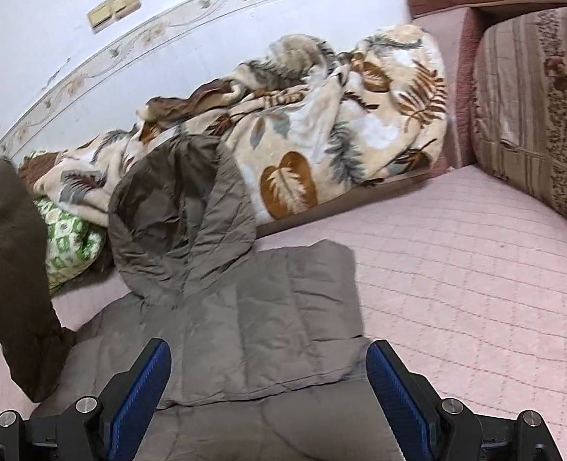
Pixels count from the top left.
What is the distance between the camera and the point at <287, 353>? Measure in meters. 0.270m
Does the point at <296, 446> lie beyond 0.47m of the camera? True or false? false
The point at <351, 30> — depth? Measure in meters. 0.710m
